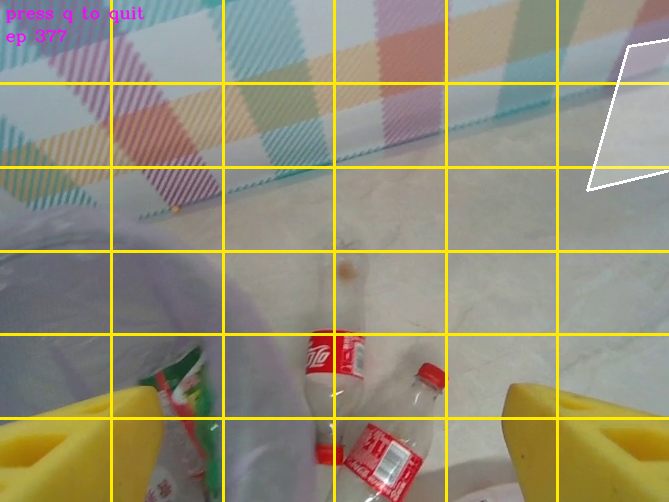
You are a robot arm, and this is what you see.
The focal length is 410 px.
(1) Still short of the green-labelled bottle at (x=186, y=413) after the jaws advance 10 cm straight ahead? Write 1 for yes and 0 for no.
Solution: 1
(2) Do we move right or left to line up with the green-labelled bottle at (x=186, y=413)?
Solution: Looks like left.
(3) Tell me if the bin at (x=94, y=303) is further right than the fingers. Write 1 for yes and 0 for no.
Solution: 0
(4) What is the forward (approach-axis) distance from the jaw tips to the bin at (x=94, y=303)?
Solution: Something like 19.9 cm.
